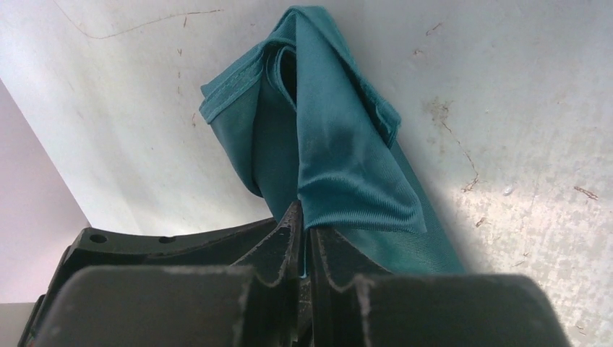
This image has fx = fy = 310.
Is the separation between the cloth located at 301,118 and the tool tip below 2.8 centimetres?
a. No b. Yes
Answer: a. No
